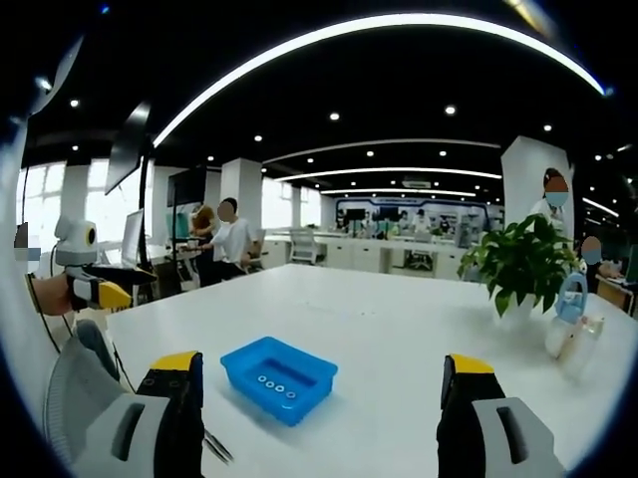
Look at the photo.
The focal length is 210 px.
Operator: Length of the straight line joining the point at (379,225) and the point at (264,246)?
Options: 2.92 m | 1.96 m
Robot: 2.92 m
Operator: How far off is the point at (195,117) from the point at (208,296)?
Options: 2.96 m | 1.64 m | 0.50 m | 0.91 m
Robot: 2.96 m
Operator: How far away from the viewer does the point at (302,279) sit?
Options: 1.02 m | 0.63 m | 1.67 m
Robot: 1.02 m
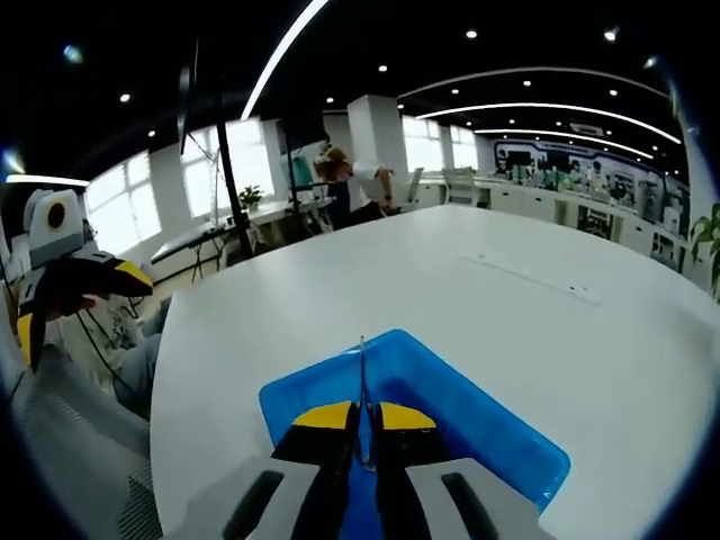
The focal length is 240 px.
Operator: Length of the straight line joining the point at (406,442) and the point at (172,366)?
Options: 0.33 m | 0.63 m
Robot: 0.33 m
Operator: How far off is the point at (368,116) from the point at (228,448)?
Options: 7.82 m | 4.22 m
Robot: 4.22 m
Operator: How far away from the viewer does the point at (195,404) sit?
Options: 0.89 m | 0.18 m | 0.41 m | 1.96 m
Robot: 0.18 m
